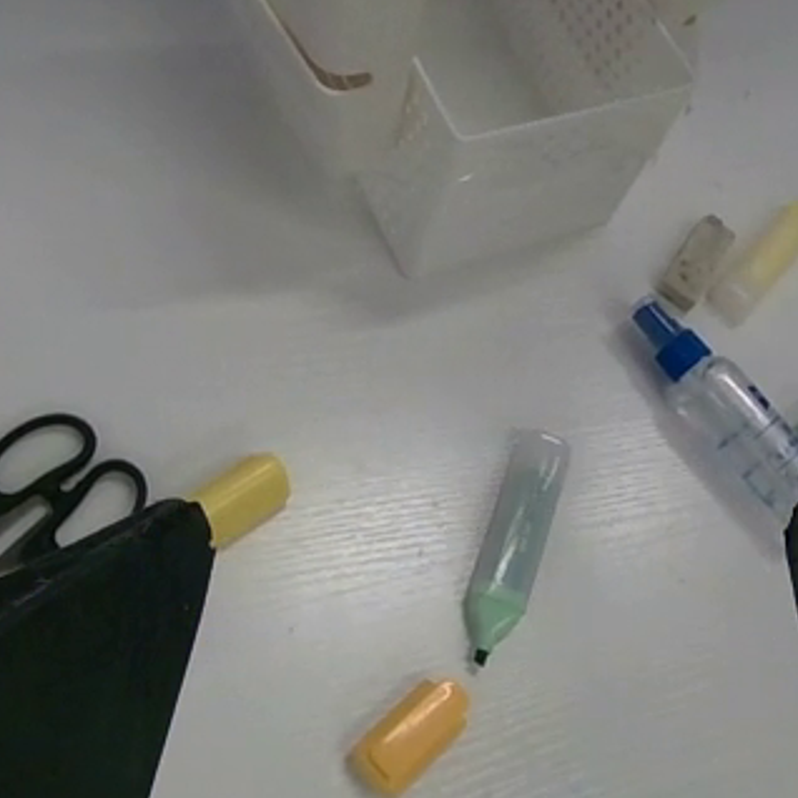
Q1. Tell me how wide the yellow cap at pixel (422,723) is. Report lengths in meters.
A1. 0.023m or so.

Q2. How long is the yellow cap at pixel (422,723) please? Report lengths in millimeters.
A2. It's 47mm long.

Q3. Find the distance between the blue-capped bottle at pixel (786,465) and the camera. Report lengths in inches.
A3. It's 17.4in away.

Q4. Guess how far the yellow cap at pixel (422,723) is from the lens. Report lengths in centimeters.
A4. Roughly 35.4cm.

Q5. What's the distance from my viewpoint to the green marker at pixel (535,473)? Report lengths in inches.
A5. The camera is 16.4in from the green marker at pixel (535,473).

